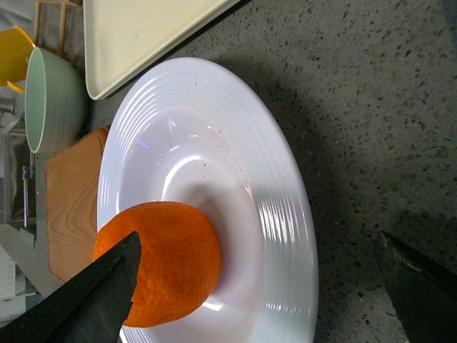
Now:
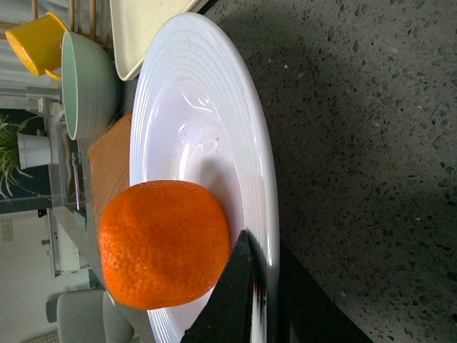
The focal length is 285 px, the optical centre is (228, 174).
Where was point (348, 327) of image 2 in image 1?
on the gripper
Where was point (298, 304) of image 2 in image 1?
on the gripper
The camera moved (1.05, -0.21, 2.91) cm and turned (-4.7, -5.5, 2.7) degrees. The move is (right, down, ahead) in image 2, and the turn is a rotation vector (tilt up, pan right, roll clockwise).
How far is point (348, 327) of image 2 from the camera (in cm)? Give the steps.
Same point in image 1: it moves with the camera, so can't triangulate
Depth by eye ≈ 6.1 cm
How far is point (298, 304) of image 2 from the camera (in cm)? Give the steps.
Same point in image 1: it moves with the camera, so can't triangulate
Depth by eye ≈ 6.7 cm
